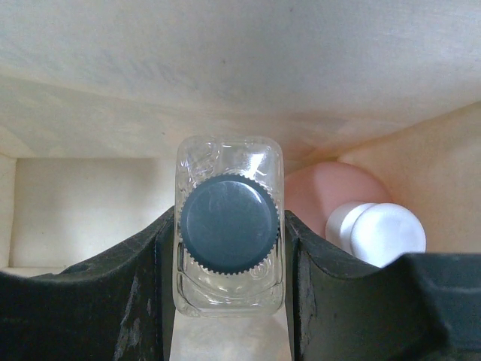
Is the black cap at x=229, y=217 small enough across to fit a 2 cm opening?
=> no
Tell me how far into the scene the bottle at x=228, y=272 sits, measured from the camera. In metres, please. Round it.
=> The camera is 0.10 m from the bottle at x=228, y=272.
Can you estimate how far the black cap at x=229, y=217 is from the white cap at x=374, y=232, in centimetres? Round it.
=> Looks like 6 cm.
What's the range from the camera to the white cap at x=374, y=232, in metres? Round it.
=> I'd estimate 0.12 m.
